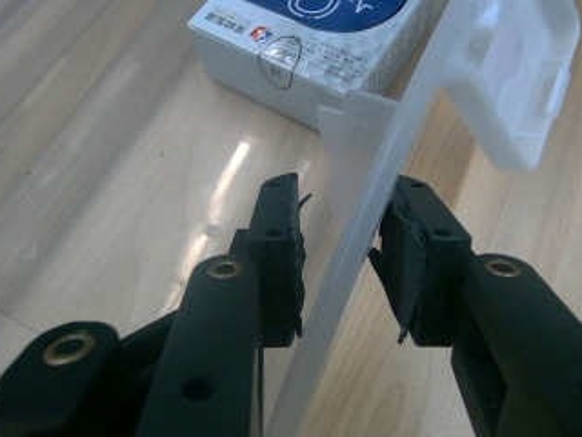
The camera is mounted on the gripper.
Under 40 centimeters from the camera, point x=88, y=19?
Yes
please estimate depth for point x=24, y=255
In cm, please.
19.2 centimeters
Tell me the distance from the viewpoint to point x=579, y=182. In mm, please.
171 millimeters
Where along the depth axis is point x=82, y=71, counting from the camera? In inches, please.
9.1 inches
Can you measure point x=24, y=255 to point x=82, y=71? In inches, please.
4.3 inches
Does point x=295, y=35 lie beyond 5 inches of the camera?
Yes
